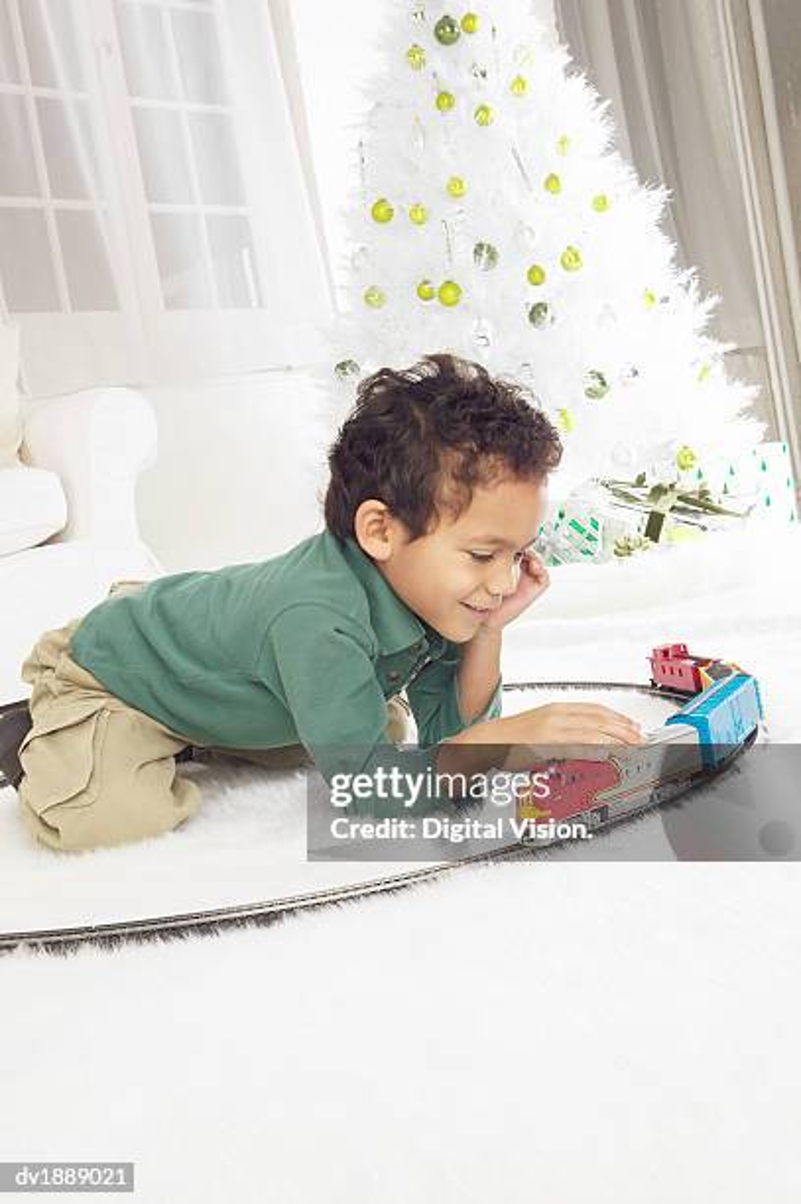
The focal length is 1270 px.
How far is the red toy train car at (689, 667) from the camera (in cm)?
139.6
